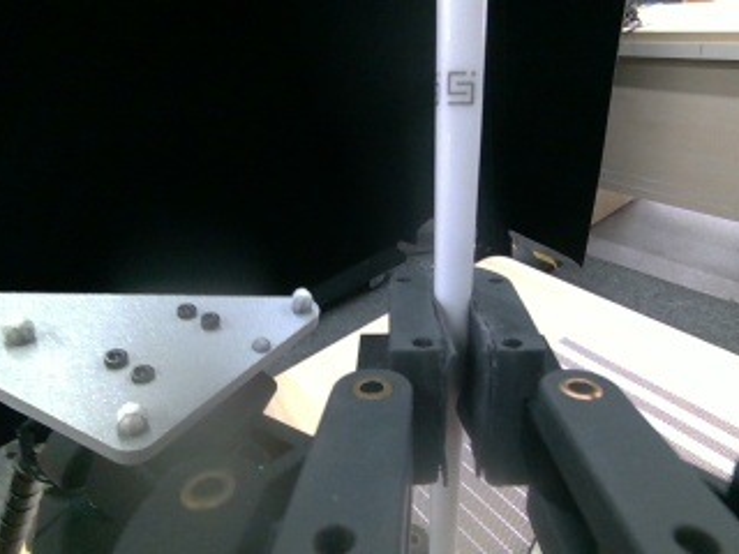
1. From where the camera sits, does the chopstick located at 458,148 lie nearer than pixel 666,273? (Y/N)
Y
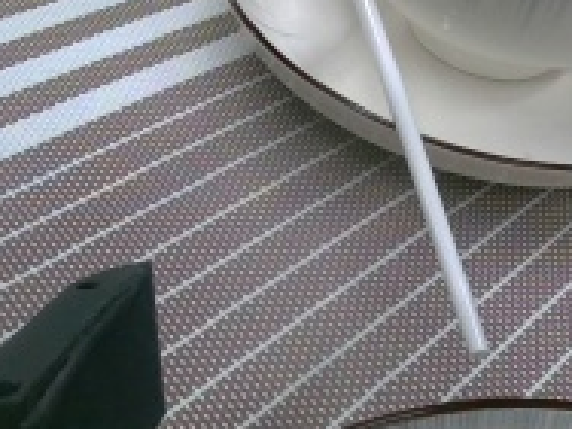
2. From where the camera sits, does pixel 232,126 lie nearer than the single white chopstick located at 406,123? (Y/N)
N
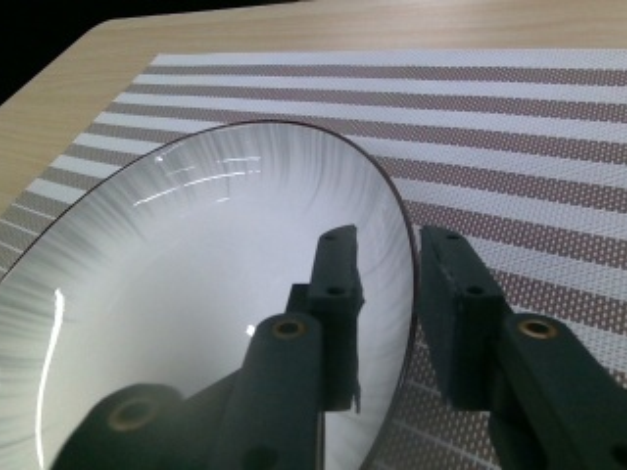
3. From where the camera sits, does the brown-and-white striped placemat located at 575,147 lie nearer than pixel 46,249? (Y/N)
Y
